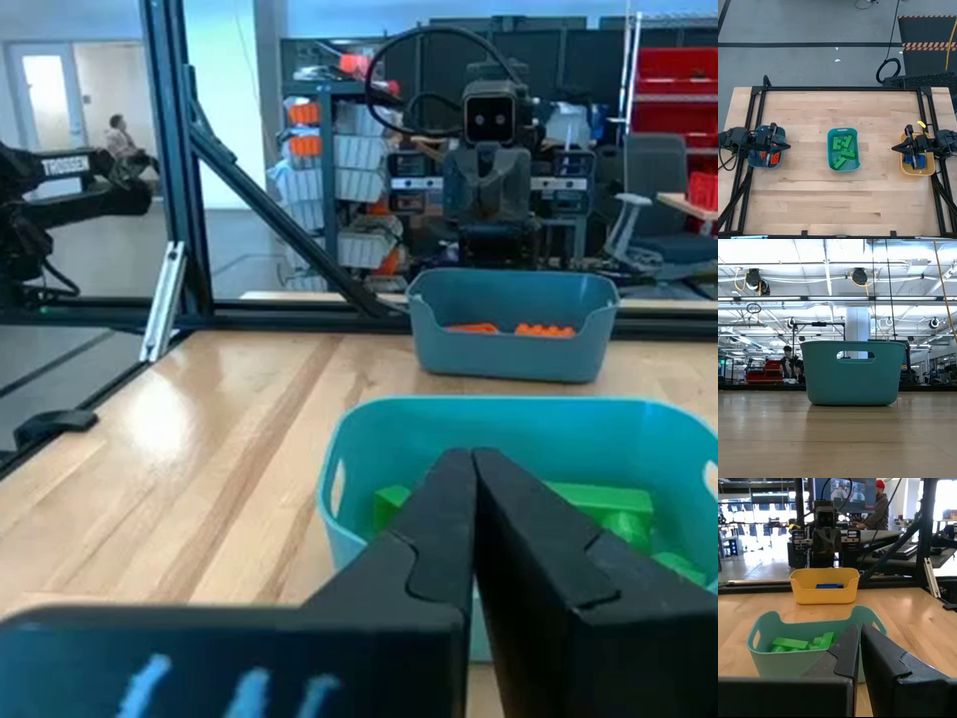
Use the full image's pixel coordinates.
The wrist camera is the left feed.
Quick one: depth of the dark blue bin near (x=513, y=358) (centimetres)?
~58.4 centimetres
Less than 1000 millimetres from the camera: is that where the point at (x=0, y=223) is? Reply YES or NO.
YES
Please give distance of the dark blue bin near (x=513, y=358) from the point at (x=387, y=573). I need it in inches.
~21.2 inches
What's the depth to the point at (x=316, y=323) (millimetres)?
~775 millimetres
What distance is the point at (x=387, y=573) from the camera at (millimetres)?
~64 millimetres
